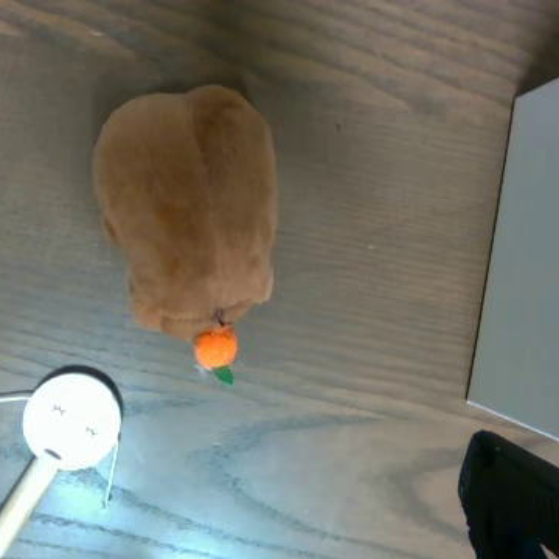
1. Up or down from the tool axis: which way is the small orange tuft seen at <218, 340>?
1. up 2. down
2
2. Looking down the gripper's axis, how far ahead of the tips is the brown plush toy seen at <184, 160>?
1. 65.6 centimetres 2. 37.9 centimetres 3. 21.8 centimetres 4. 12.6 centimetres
4
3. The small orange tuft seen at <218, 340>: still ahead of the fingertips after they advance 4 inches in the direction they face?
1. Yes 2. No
1
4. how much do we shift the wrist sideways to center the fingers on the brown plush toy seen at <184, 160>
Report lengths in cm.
Left 1.1 centimetres
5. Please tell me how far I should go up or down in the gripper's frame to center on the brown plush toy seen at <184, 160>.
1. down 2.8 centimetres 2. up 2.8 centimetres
2
